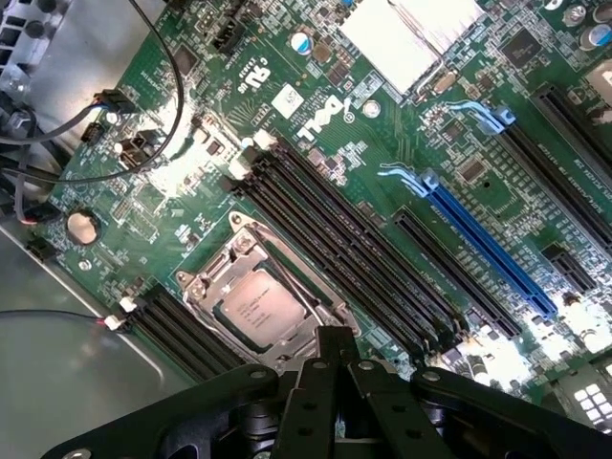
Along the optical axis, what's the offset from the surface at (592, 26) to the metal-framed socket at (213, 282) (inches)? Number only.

2.8

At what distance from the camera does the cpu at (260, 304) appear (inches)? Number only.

8.6

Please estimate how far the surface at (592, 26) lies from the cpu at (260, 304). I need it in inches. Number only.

8.0

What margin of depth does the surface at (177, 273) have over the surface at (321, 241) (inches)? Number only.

1.2

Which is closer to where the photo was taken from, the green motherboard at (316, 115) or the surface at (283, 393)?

surface at (283, 393)

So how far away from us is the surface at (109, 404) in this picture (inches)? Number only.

8.6

